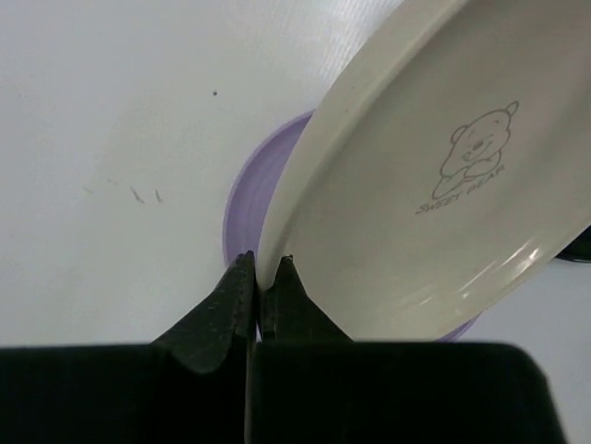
The range from the camera to the surface at (32, 184) is 37.1 centimeters.
When the surface at (410, 108) and the surface at (44, 1) are compared by camera distance, the farther is the surface at (44, 1).
Looking through the camera, the surface at (79, 102) is about 35.4 centimeters away.
The distance between the lens and the surface at (239, 83) is 34.2 centimeters.
The depth at the surface at (473, 336) is 36.7 centimeters.
